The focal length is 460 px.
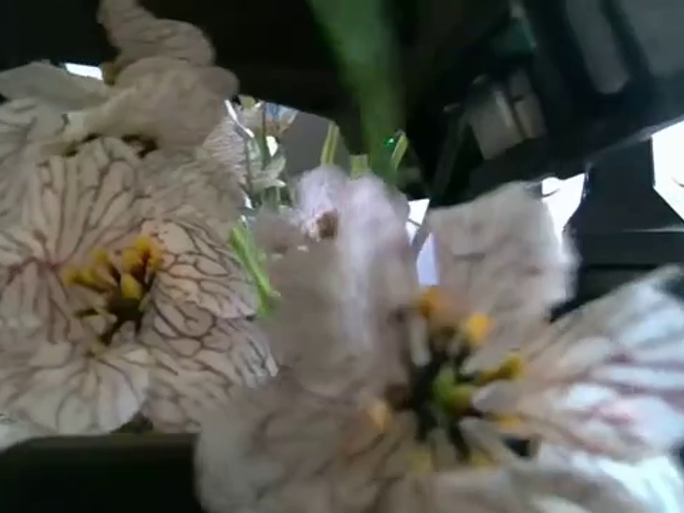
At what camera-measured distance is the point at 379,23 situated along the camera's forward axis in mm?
60

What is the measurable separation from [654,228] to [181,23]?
0.319m

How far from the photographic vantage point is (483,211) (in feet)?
0.210

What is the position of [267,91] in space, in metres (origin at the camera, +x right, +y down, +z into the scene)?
(-0.014, -0.030, 0.083)

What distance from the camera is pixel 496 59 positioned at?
5.8cm

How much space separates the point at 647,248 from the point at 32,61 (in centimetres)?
32.9

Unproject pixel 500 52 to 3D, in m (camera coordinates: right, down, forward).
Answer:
(0.019, -0.025, 0.057)

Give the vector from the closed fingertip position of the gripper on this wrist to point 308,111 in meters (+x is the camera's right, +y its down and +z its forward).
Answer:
(-0.013, -0.045, -0.024)

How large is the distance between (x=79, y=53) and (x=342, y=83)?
41 mm

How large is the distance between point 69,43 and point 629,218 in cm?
32.6

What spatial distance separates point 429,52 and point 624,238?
29.1 centimetres

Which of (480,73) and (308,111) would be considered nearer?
(480,73)

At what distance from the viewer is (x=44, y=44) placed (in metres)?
0.068

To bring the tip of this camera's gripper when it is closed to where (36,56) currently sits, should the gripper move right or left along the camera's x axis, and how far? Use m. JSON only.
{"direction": "left", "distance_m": 0.053}

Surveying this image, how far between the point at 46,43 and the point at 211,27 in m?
0.026

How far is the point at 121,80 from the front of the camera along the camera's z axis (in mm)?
77

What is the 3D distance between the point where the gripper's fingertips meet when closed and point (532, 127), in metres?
0.063

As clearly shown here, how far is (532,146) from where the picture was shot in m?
0.062

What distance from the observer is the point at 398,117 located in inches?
2.98

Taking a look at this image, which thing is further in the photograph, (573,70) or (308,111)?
(308,111)

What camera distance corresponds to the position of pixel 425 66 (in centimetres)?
6.3

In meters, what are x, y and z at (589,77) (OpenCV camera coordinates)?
(0.029, -0.021, 0.055)

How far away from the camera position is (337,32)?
0.064 meters
